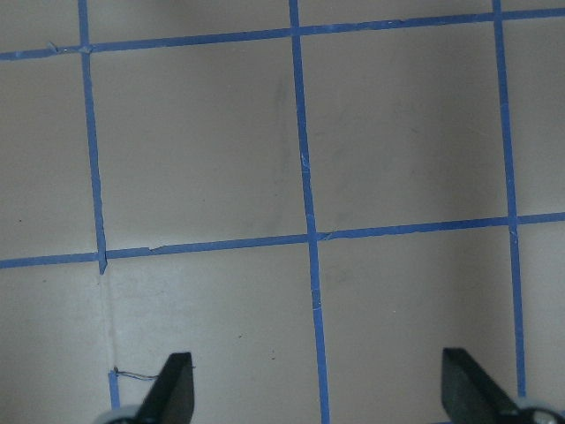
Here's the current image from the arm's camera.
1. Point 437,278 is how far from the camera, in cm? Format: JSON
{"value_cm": 48.6}
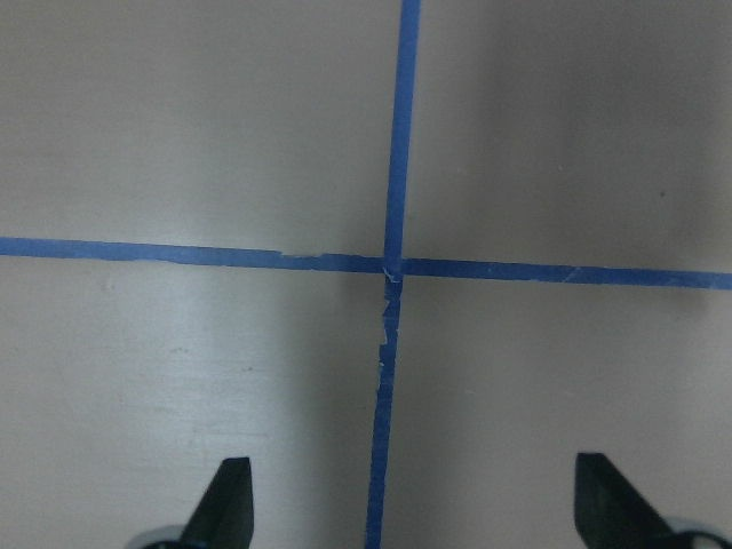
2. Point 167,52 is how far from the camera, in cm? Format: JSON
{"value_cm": 27.6}
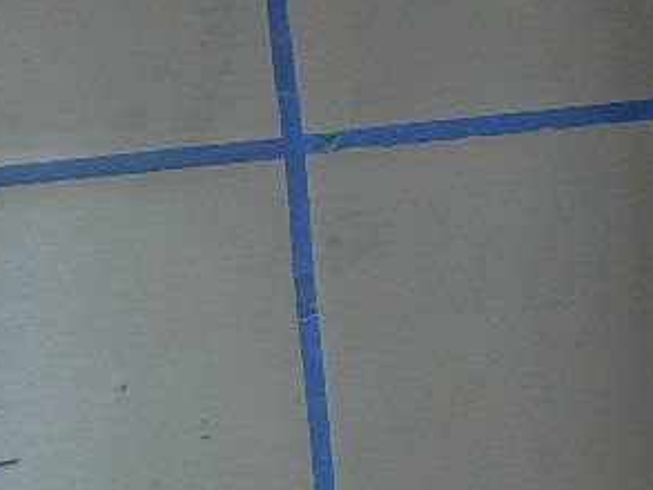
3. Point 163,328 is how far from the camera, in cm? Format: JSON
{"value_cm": 50.7}
